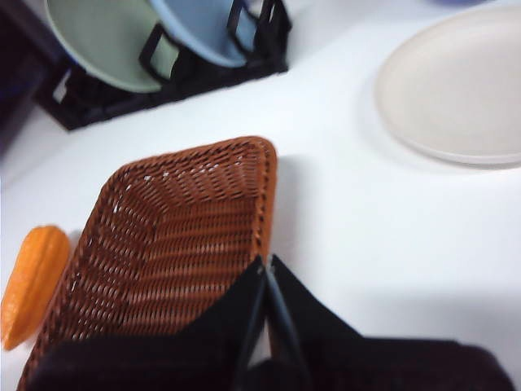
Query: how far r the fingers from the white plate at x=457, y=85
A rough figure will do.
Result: Straight-line range from the fingertips to the white plate at x=457, y=85: 335 mm.
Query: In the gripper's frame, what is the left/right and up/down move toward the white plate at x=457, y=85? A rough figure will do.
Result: The in-plane displacement from the gripper axis to the white plate at x=457, y=85 amounts to 188 mm right and 40 mm up.
